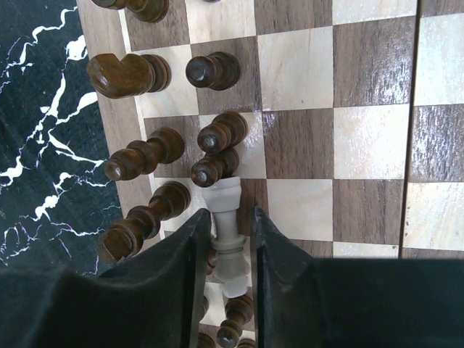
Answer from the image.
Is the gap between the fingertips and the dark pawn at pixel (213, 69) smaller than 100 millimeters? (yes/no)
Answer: yes
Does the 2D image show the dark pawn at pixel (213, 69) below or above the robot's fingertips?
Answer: above
